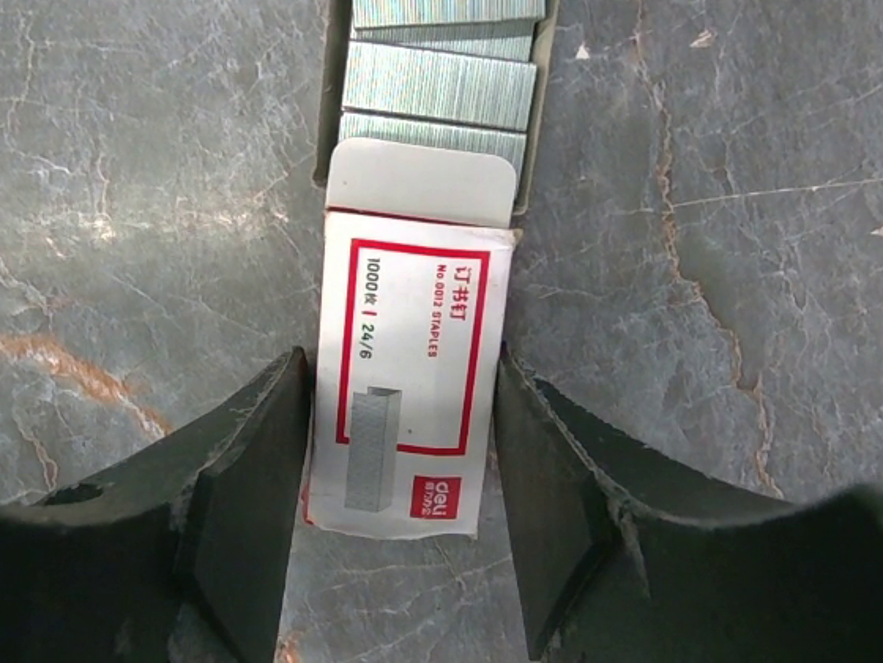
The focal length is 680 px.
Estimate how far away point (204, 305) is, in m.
0.150
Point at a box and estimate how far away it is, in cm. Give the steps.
Position in the image: (421, 240)
Endpoints: (400, 537), (427, 148)
Size in pixels = sqrt((427 - 400)**2 + (537 - 148)**2) = 390 px
Actual size ~ 8.0 cm
Distance from the camera = focal length * actual size / size in pixels = 680 * 8.0 / 390 = 13.9 cm
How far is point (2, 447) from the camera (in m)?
0.159
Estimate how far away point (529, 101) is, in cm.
13.1
